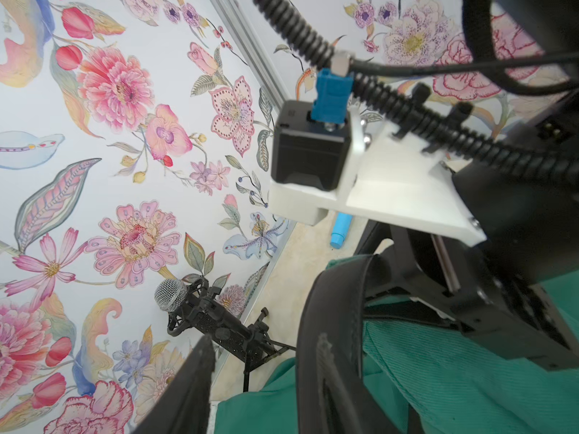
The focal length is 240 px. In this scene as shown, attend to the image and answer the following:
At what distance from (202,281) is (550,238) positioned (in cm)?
41.0

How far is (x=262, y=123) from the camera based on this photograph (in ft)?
2.128

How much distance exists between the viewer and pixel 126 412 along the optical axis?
409 millimetres

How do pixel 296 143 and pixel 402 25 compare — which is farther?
pixel 402 25

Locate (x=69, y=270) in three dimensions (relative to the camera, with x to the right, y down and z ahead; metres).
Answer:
(-0.345, 0.079, 0.351)

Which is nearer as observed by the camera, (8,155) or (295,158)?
(295,158)

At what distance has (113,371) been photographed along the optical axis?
393 millimetres

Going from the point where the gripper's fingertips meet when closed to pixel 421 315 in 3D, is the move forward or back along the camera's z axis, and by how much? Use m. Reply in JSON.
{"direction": "forward", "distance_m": 0.063}

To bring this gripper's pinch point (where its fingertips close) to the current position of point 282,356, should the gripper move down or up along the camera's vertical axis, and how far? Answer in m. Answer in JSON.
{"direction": "down", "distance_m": 0.193}

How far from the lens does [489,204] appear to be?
0.114m

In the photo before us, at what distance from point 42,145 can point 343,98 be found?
457 millimetres

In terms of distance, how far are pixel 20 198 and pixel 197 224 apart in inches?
10.75

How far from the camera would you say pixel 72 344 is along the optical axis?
0.354 m

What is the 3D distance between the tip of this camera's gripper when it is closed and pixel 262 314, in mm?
432

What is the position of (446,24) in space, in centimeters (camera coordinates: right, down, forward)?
(26.3, -30.7, 43.4)

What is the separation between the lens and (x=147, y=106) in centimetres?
43.5

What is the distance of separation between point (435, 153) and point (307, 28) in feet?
0.232

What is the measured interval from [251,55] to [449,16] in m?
0.408

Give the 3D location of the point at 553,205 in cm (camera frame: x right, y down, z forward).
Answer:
(9.8, -0.4, 10.1)

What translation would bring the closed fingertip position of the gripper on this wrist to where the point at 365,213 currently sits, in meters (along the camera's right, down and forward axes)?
(0.042, -0.050, 0.014)

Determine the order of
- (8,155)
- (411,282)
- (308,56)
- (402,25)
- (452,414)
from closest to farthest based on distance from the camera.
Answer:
1. (308,56)
2. (411,282)
3. (452,414)
4. (8,155)
5. (402,25)

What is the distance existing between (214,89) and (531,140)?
1.859ft

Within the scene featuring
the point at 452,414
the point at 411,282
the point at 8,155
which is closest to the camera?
the point at 411,282

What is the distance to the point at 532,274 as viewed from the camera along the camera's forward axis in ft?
0.370

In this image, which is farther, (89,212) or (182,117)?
(182,117)

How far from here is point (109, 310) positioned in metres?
0.389

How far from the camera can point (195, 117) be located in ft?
1.666
